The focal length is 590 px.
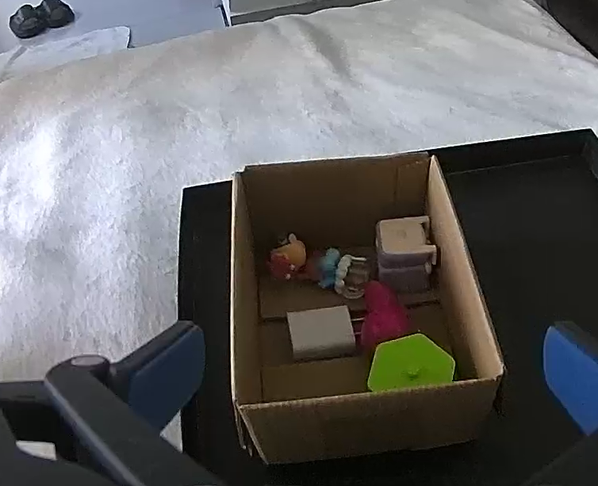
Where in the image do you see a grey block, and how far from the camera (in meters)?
[320, 331], 0.426 meters

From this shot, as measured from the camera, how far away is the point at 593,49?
77.6 centimetres

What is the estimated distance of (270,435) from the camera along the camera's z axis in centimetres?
33.6

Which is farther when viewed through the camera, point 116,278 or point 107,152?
point 107,152

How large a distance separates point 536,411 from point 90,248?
1.366ft

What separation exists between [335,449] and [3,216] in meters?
0.453

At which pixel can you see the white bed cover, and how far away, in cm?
(65, 175), 64.1 cm

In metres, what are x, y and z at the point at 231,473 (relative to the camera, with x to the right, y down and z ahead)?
(-0.048, 0.156, 0.379)

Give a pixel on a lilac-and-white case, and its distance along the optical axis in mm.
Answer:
(406, 255), 430 mm

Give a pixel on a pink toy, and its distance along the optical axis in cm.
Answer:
[384,309], 41.3 cm

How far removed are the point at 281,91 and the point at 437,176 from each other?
344 mm

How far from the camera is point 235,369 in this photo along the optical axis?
33.5cm

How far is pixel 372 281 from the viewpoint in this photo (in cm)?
43.2

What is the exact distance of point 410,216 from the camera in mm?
474

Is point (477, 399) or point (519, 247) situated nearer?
point (477, 399)

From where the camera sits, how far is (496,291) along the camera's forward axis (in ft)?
1.515

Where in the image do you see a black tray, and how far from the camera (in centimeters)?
(581, 229), 49.4 centimeters

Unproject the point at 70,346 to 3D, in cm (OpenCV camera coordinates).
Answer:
(-19.2, 8.9, 46.3)

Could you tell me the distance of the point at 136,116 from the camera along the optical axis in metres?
0.710

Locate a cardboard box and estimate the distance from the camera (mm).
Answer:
(367, 418), 325 mm

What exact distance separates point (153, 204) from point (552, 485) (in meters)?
0.557

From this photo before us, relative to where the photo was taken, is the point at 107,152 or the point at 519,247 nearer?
the point at 519,247

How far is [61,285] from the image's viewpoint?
51.3 centimetres
